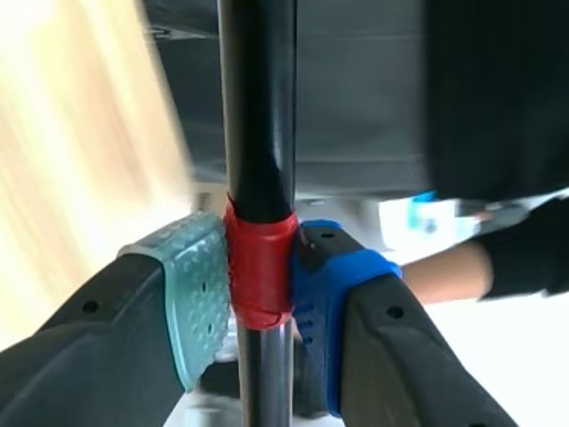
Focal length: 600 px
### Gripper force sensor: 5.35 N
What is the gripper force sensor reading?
5.35 N

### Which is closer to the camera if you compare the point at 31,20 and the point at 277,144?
point at 277,144

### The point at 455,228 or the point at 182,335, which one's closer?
point at 182,335

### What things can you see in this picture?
Gripper fingers, a rod, a red band, a blurry arm, a wooden surface

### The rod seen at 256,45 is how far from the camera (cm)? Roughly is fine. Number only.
10

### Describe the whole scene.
Two gripper fingers, one with a pale green pad and one with a blue pad, hold a dark, shiny rod where a red band wraps around it. Behind it, out of focus, are a light wooden surface on the left, large dark shapes at the top, and what looks like a person's arm with a dark sleeve on the right.

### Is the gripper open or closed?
It is closed around something, with a finger pressed against each side.

